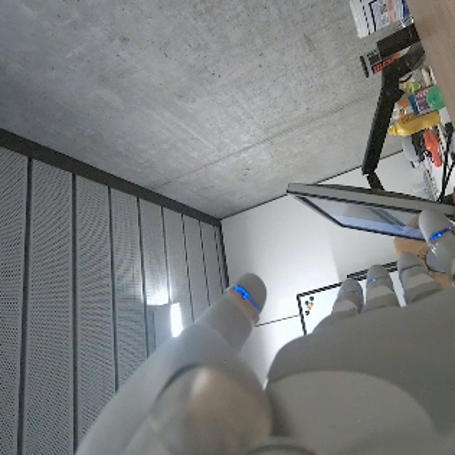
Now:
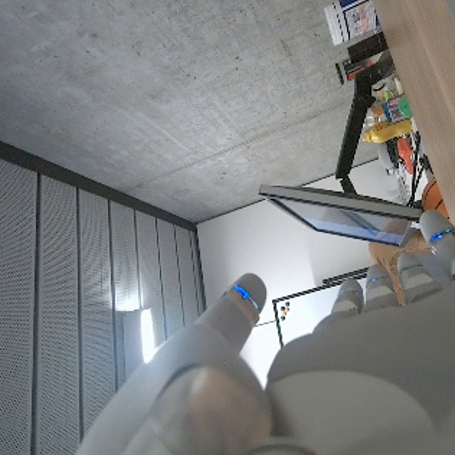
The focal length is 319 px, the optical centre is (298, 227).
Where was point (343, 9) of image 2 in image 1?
[369, 0]
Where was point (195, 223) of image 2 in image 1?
[219, 219]
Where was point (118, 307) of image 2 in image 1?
[149, 301]
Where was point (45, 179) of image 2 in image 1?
[79, 179]
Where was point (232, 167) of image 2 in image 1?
[255, 163]
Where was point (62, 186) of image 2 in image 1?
[95, 185]
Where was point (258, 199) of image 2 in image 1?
[281, 194]
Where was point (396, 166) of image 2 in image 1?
[422, 159]
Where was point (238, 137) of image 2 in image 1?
[261, 133]
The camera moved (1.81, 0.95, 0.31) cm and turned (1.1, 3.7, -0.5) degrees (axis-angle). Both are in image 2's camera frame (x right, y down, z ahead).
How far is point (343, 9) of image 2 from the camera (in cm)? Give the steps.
Same point in image 1: (369, 0)
Lens distortion: small, but non-square pixels can throw off triangulation
Estimated depth ≈ 94.8 cm
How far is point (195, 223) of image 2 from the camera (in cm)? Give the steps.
Same point in image 1: (219, 219)
Lens distortion: small
With the camera's turn undone = (219, 219) rotated by (-1.1, -3.7, 0.5) degrees = (197, 224)
Parallax in x = 197 − 195 = 2 px, too small to triangulate
Estimated depth ≈ 270.5 cm
